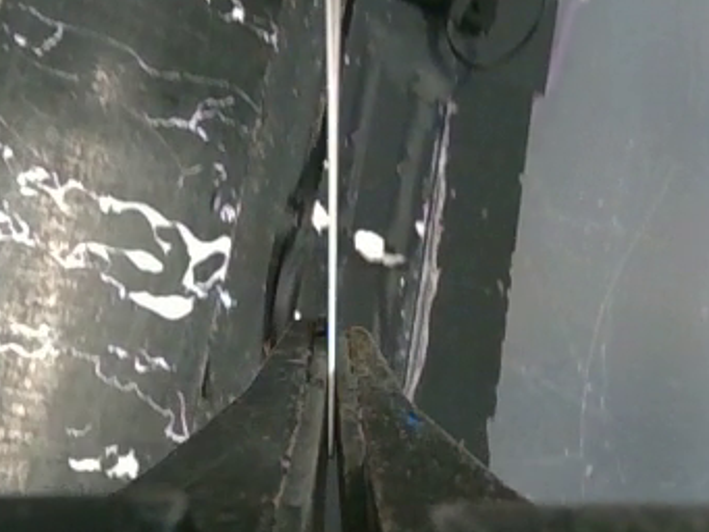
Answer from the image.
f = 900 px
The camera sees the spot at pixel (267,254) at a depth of 39 cm.
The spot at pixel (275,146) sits 40 cm from the camera.
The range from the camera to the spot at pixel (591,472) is 48 cm.
